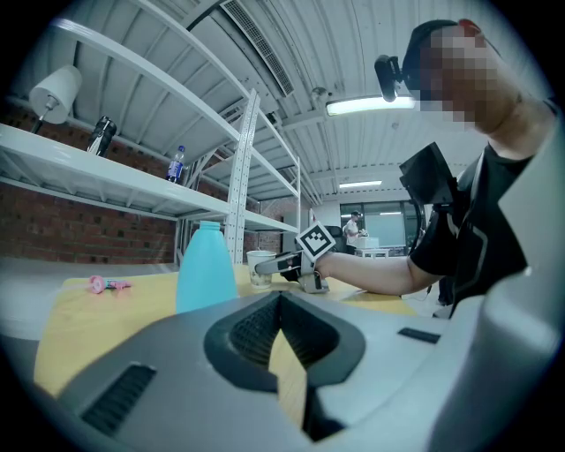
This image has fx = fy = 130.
Query: Camera distance of the surface at 237,148? Tell me briefly.
Result: Around 0.64 meters.
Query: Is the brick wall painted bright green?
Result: No, it is not.
Query: Depth reading at the container seen at 204,264? Tell me briefly.
Result: Around 0.13 meters.
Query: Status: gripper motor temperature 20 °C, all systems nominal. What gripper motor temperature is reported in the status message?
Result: The reported gripper motor temperature is 20 °C.
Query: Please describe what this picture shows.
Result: A wide-angle view from a gripper shows a turquoise bottle and other items on a yellow surface, with a person wearing a device on the arm at the right and metal shelving against a brick wall at the left.
